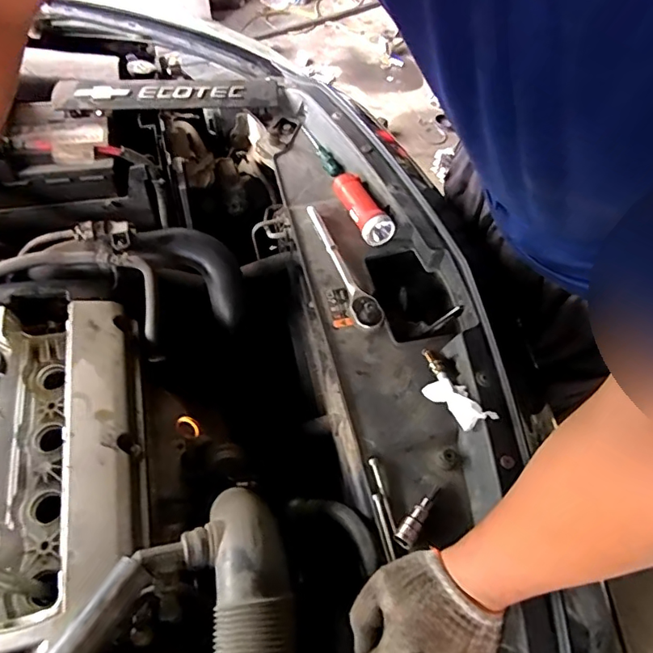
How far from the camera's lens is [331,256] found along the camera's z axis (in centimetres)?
65.4

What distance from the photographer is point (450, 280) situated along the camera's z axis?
64.0cm

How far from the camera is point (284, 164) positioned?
2.567ft

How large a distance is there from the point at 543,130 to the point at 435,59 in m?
0.09

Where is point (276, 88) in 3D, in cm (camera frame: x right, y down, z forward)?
(-8.6, -41.4, 85.6)

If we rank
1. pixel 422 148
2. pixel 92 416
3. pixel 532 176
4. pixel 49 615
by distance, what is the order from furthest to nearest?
pixel 422 148
pixel 92 416
pixel 49 615
pixel 532 176

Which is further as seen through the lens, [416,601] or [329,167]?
[329,167]

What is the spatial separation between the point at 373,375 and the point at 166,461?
332 mm

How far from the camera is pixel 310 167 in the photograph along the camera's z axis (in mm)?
781

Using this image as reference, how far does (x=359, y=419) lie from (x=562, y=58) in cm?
39.6

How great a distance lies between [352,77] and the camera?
2.29m

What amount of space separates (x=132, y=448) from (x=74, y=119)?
0.56 metres

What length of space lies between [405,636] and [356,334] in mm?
316

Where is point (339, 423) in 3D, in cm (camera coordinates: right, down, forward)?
(1.9, 13.5, 69.1)

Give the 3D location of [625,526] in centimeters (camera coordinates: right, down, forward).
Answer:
(16.0, 10.7, 26.4)

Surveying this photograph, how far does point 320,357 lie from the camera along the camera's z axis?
0.74 metres

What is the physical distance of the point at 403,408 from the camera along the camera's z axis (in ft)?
1.83

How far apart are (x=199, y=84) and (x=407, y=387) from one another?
0.64m

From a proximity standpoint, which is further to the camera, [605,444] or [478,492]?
[478,492]

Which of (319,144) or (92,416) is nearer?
(92,416)

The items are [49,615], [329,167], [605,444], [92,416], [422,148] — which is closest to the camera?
[605,444]

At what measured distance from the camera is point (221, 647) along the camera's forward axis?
0.44m

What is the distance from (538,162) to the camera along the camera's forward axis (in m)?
0.35
